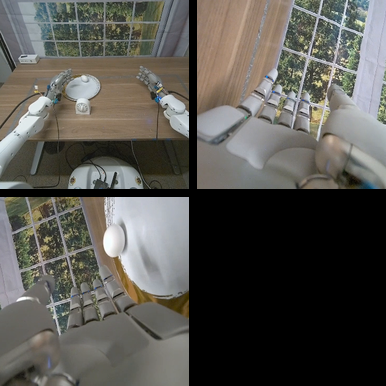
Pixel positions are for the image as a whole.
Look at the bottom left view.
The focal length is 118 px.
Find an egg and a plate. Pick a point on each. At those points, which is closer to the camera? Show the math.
Egg: at (114, 240), depth ≈ 22.5 cm
Plate: at (176, 254), depth ≈ 12.6 cm
Comparison: 12.6 < 22.5
Answer: plate
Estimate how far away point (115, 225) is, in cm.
22.4
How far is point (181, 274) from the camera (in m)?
0.126
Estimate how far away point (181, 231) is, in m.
0.115
